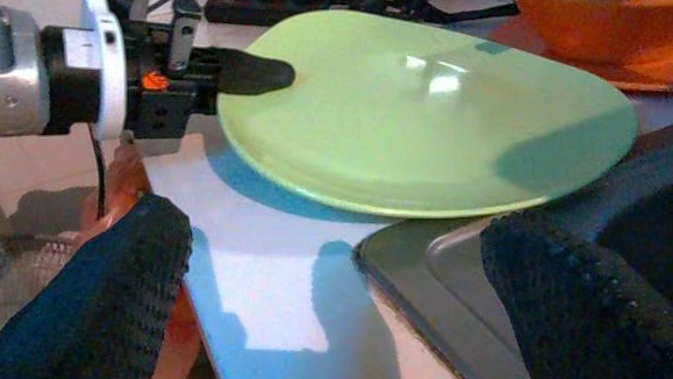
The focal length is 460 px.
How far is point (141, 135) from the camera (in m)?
0.246
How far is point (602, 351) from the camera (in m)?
0.065
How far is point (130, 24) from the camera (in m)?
0.239
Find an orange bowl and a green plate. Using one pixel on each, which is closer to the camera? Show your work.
Orange bowl: pixel (564, 31), depth ≈ 33.5 cm
Green plate: pixel (405, 119), depth ≈ 27.8 cm
Compare the depths: 27.8 < 33.5
Closer to the camera: green plate
